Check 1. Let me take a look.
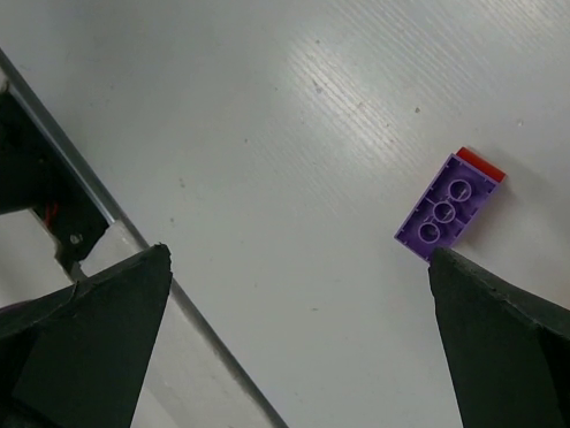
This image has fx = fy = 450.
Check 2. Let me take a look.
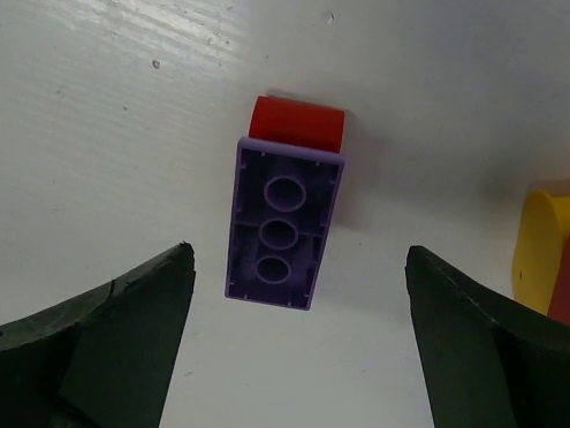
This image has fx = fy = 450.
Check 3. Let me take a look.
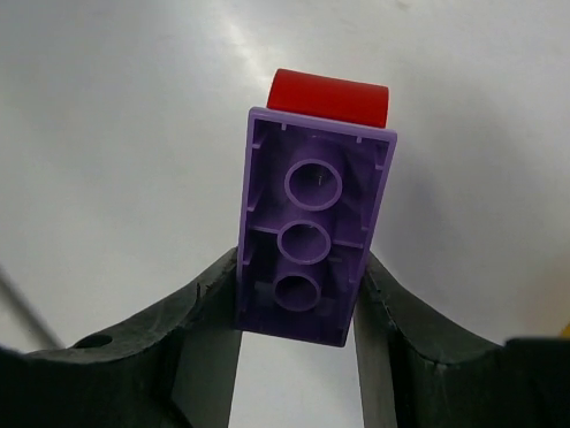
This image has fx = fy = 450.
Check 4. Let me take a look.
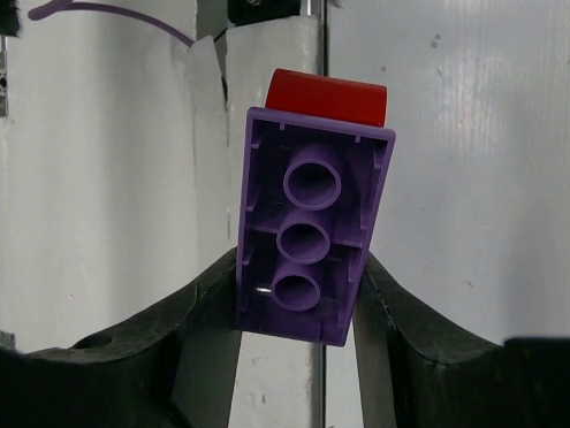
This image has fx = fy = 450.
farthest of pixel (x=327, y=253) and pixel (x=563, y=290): pixel (x=563, y=290)
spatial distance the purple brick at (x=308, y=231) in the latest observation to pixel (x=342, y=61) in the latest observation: 10 inches
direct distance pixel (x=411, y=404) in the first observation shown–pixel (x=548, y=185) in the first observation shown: 8 inches
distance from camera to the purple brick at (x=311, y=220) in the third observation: 4 inches
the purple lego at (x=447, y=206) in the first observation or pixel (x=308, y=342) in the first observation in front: the purple lego at (x=447, y=206) in the first observation
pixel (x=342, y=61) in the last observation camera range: 13 inches
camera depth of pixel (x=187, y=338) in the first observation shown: 18 inches
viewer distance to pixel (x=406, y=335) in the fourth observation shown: 3 inches
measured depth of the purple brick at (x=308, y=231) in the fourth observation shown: 4 inches
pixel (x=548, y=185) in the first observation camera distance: 10 inches
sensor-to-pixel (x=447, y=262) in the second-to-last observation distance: 8 inches
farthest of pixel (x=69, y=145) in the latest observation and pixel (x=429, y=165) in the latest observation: pixel (x=69, y=145) in the latest observation
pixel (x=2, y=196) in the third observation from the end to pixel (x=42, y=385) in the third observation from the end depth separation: 5 inches
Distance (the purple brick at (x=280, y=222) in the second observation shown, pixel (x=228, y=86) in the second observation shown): 2 inches
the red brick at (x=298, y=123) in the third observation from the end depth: 6 inches
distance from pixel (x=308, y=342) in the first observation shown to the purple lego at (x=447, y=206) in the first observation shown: 7 inches
